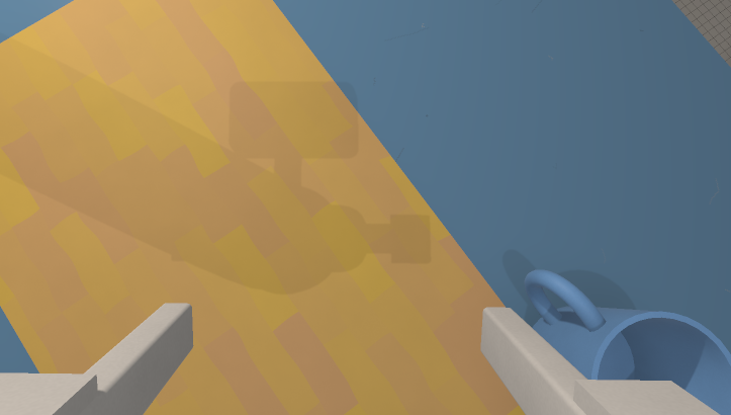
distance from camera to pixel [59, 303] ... 27.6cm
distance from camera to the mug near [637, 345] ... 28.6cm
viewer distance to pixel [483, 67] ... 33.1cm
